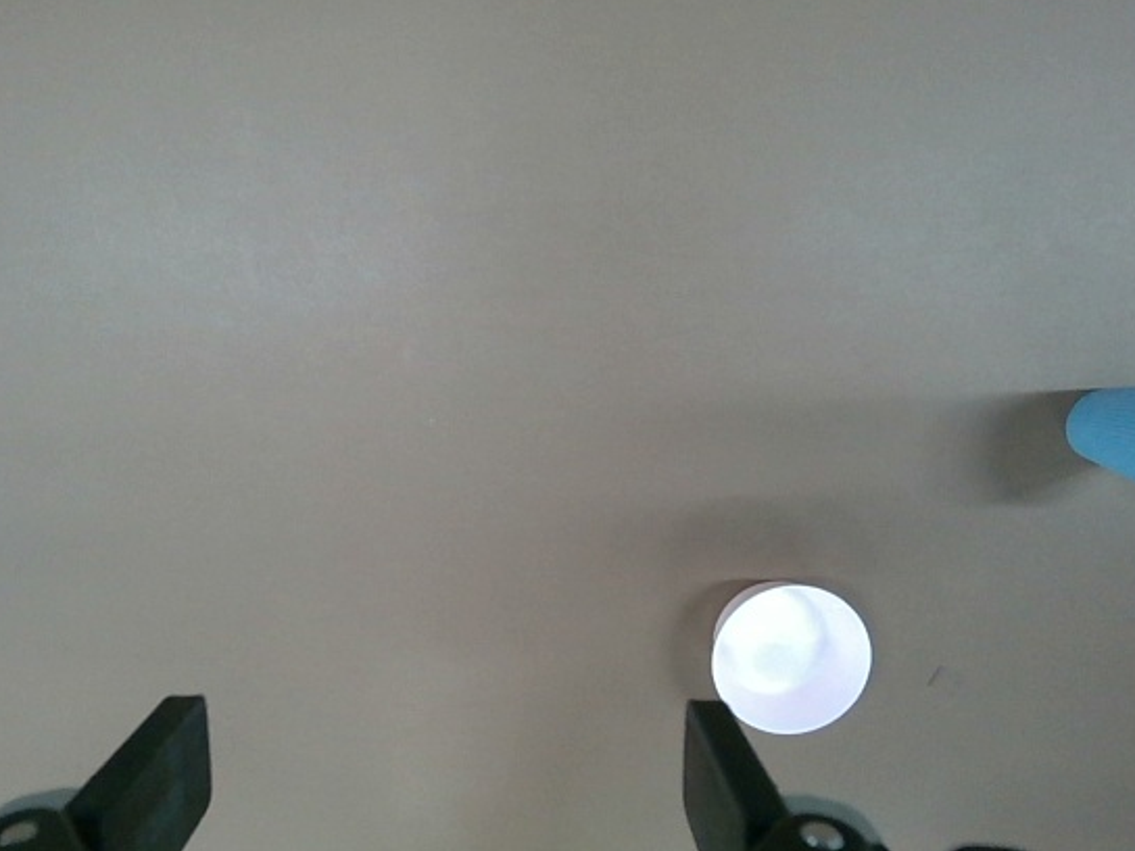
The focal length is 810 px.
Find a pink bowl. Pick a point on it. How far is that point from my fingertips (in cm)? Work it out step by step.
Where the fingertips would meet: at (446, 748), depth ≈ 16.4 cm
Pink bowl: at (791, 655), depth ≈ 63.1 cm
Ahead = object depth - fingertip depth = 63.1 - 16.4 = 46.7 cm
Right of the fingertips ≈ 24.1 cm
Down from the fingertips ≈ 10.5 cm
Total distance = sqrt(ahead^2 + right^2 + down^2) = sqrt(46.7^2 + 24.1^2 + 10.5^2) = 53.6 cm
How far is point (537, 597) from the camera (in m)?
0.64
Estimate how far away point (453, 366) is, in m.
0.61
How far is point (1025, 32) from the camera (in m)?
0.56
